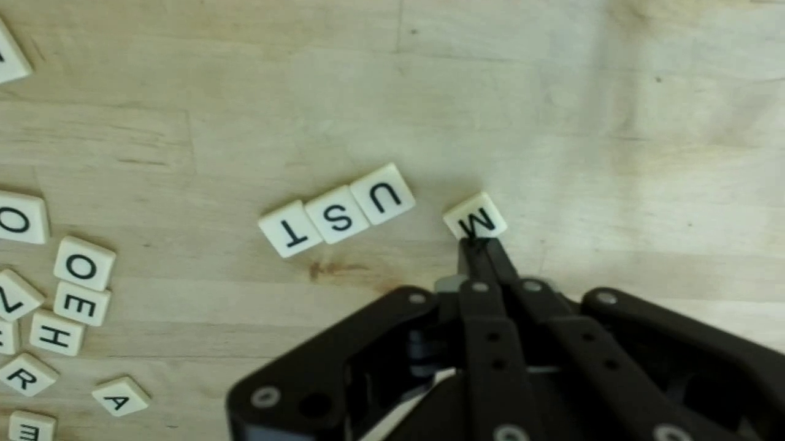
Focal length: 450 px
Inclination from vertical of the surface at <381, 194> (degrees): 87
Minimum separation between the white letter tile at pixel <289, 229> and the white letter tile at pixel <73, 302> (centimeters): 7.1
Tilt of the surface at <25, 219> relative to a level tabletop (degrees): 1
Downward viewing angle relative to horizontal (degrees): 61
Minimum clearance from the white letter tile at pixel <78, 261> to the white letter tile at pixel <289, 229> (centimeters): 5.8
